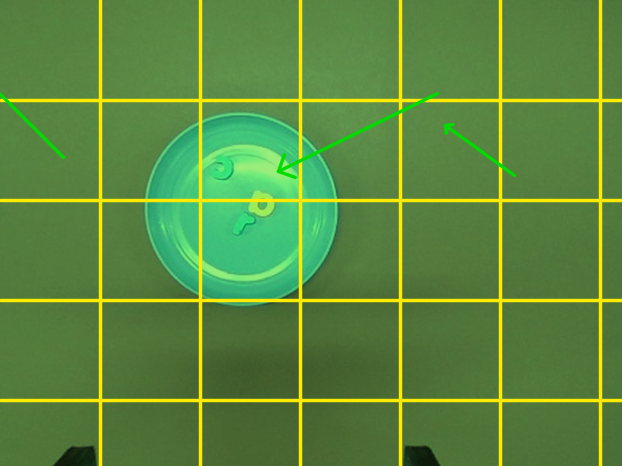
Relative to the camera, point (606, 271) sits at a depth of 57.6 cm.
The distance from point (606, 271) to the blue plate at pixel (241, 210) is 40.1 cm.
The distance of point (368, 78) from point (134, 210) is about 28.2 cm.
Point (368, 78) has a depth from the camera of 54.8 cm.
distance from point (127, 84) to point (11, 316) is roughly 28.6 cm
